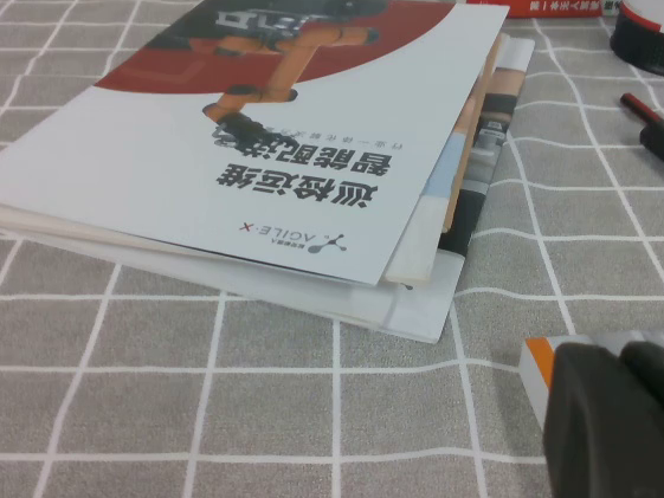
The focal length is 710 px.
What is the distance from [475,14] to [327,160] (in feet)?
0.64

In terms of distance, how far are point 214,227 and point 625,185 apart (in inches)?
8.27

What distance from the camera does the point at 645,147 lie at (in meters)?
0.40

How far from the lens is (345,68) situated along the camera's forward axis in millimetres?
437

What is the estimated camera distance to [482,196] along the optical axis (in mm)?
358

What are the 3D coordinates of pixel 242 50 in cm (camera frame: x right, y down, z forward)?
(-5.8, -12.9, 46.4)

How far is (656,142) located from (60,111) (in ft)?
1.08

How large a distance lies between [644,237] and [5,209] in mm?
301

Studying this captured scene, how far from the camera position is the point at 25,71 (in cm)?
46.8

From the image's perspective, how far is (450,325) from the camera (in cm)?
29.5

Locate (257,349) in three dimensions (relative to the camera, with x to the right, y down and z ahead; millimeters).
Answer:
(-30, 40, 287)

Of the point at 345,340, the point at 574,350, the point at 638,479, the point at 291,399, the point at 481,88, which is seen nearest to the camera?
the point at 638,479

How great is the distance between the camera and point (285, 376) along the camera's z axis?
0.906ft

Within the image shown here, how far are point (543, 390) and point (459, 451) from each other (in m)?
0.04

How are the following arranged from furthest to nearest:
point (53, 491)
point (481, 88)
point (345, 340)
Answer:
1. point (481, 88)
2. point (345, 340)
3. point (53, 491)

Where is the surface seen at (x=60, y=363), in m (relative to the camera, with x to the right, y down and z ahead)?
(-0.106, 0.045, 0.283)

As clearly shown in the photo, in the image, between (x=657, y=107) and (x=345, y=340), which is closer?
(x=345, y=340)

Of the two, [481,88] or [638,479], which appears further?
[481,88]

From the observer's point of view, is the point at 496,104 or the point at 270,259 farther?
the point at 496,104

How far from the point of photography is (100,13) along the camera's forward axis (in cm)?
53.8

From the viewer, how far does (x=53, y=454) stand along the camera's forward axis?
0.828 ft

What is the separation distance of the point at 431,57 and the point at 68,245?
0.24 meters

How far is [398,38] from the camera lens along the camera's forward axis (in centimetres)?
46.5
